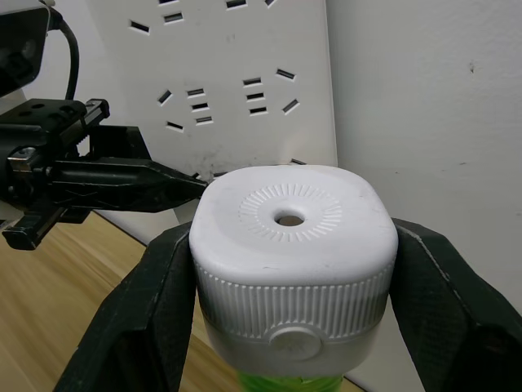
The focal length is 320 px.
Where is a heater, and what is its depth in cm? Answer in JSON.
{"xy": [293, 261], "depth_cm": 7.1}
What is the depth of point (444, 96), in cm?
14.2
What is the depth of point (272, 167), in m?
0.116
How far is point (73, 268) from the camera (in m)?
0.442
